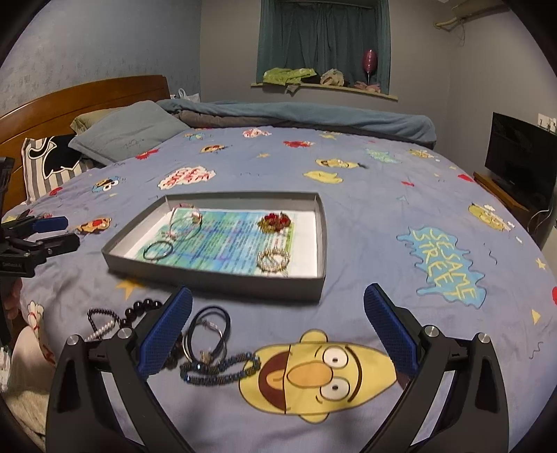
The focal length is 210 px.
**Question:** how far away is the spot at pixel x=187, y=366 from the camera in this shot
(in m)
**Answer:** 0.157 meters

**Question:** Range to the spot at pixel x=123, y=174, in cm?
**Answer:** 59.2 centimeters

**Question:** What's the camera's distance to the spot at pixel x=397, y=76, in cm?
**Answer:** 157.7 centimeters

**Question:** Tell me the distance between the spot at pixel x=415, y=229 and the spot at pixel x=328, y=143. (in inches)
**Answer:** 25.1 inches

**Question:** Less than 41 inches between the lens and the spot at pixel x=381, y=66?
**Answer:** No

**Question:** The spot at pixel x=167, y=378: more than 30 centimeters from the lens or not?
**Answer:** No

